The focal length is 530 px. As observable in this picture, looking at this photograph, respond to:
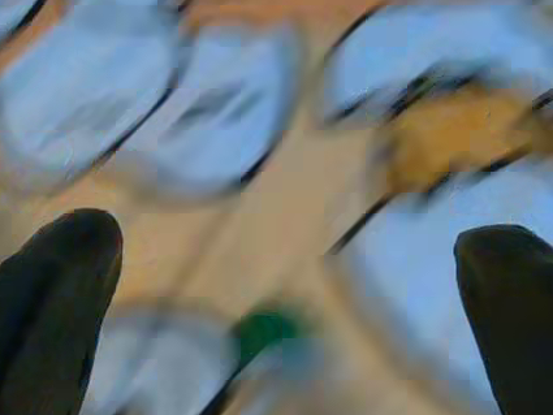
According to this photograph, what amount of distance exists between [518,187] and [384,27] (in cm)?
12.6

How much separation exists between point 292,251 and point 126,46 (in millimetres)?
170

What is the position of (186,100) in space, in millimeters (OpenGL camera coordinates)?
(-46, 55, -269)

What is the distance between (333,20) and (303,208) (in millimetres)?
141

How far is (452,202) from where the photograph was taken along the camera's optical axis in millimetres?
225

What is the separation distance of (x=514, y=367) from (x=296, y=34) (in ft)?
0.82

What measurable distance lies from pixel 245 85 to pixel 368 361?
15.4 cm

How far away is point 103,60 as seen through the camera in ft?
0.96

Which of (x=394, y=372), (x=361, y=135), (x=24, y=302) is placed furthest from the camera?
(x=361, y=135)

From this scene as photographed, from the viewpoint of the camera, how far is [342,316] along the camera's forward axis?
0.639 ft

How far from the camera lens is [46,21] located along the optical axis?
0.32 metres

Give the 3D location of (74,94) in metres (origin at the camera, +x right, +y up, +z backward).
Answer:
(-0.108, 0.061, -0.276)

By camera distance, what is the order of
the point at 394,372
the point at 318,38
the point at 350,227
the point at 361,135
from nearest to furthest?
the point at 394,372 < the point at 350,227 < the point at 361,135 < the point at 318,38

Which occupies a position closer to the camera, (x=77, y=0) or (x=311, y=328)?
(x=311, y=328)

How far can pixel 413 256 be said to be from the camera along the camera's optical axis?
210mm

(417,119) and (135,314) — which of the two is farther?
(417,119)

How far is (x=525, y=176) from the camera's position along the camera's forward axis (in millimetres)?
232

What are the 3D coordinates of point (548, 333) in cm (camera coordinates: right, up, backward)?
(3.8, -1.7, -7.6)

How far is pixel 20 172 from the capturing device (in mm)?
242

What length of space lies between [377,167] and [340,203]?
2.7 cm

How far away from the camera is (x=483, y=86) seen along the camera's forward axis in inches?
10.53

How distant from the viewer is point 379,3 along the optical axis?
31.9 centimetres
